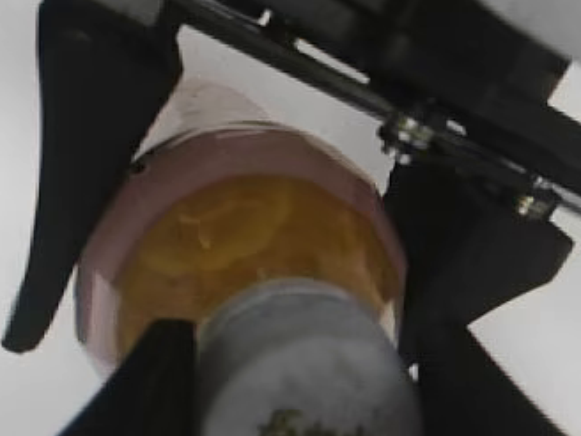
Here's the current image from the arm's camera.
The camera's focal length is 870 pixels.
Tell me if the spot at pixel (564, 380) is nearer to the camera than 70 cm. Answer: yes
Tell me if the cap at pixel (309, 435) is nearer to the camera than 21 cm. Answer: yes
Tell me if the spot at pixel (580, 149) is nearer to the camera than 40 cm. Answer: yes
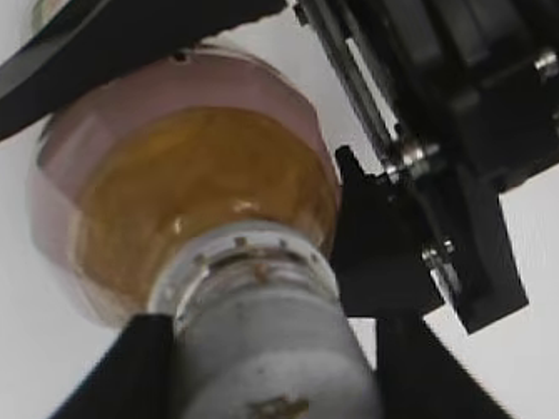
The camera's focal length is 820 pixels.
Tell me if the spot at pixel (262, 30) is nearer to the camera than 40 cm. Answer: yes
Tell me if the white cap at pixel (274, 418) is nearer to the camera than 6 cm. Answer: no
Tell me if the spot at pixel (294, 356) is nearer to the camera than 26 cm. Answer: yes
